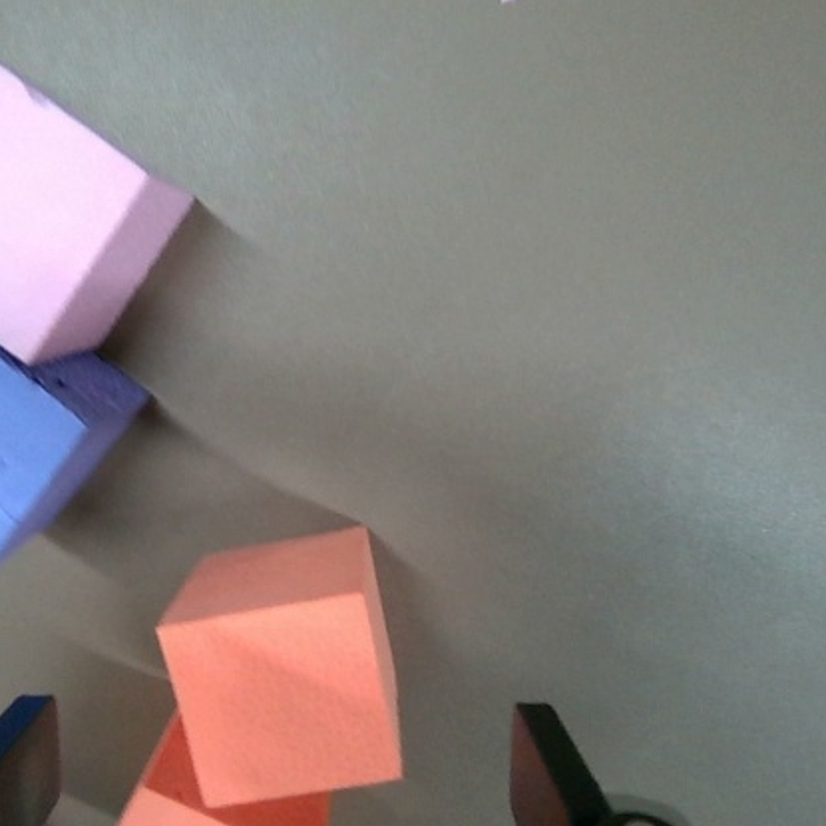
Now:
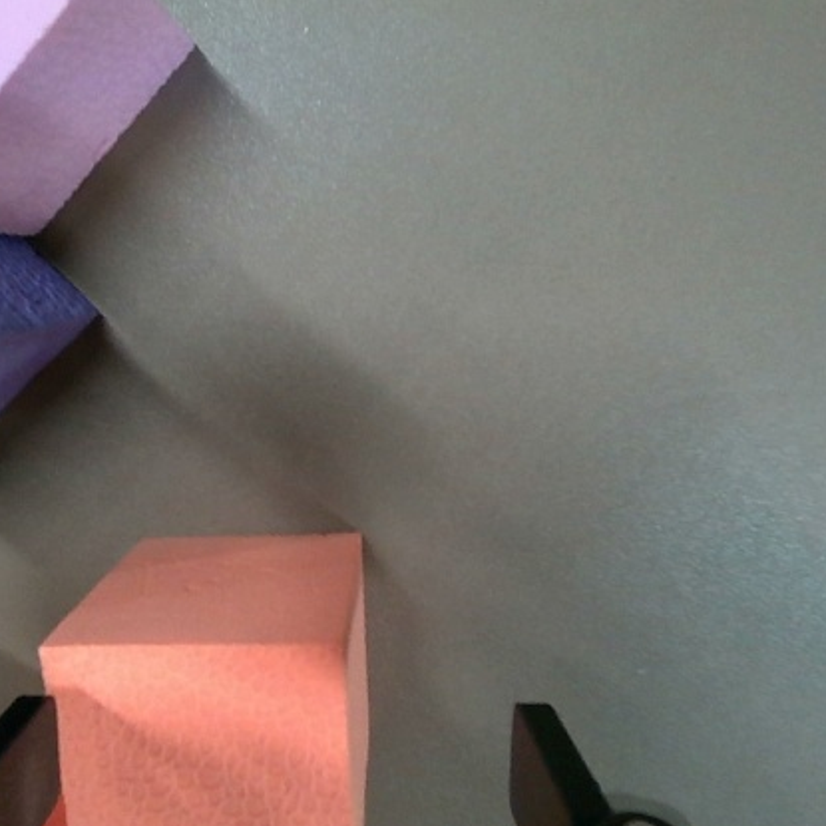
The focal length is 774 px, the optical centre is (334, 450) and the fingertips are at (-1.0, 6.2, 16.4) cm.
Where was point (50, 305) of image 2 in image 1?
[121, 395]
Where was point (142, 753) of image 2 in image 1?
[235, 693]
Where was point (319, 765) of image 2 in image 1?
[359, 682]
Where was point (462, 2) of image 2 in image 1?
[377, 141]
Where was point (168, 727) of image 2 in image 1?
[251, 671]
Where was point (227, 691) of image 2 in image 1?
[288, 640]
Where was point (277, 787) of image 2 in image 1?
[332, 702]
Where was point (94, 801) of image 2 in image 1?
[208, 733]
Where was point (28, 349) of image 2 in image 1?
[116, 428]
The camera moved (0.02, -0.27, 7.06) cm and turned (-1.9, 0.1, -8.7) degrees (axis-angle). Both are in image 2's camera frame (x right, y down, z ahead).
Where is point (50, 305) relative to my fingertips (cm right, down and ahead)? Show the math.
In image 1: (121, 395)
Lens distortion: small
Corrected for the turn = (121, 395) rotated by (1.9, -0.1, 8.7) degrees = (132, 337)
Disparity in x = 132 − 50 = 82 px
Pixels from centre = 132 − 334 = -202 px
Depth = (focal length × move right − pixels from centre × move ahead) / disparity = (774 × 0.02 − (-202) × 7.06) / 82 = (15.48 − (-1426.12)) / 82 = 1441.6 / 82 = 17.6 cm
Right of the camera = (x − centre x) × depth / focal length = (50 − 334) × 17.6 / 774 = -6.5 cm
Down from the camera = (y − centre y) × depth / focal length = (305 − 450) × 17.6 / 774 = -3.3 cm
Offset = (right, down, depth) − fingertips = (-6.5, -3.3, 17.6) − (-1.0, 6.2, 16.4) = (-5.5, -9.5, 1.2) cm
Between the fingers? no
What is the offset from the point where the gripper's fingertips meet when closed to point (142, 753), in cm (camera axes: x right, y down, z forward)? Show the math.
In image 1: (235, 693)
Lens distortion: small
Corrected for the turn = (235, 693) rotated by (1.9, -0.1, 8.7) degrees = (201, 648)
Disparity in y = 648 − 753 = -105 px
Pixels from centre = 648 − 450 = 198 px
Depth = (focal length × move down − pixels from centre × move ahead) / disparity = (774 × (-0.27) − 198 × 7.06) / (-105) = (-208.98 − 1397.88) / (-105) = -1606.86 / (-105) = 15.3 cm
Right of the camera = (x − centre x) × depth / focal length = (142 − 334) × 15.3 / 774 = -3.8 cm
Down from the camera = (y − centre y) × depth / focal length = (753 − 450) × 15.3 / 774 = 6.0 cm
Offset = (right, down, depth) − fingertips = (-3.8, 6.0, 15.3) − (-1.0, 6.2, 16.4) = (-2.8, -0.2, -1.1) cm
Between the fingers? maybe
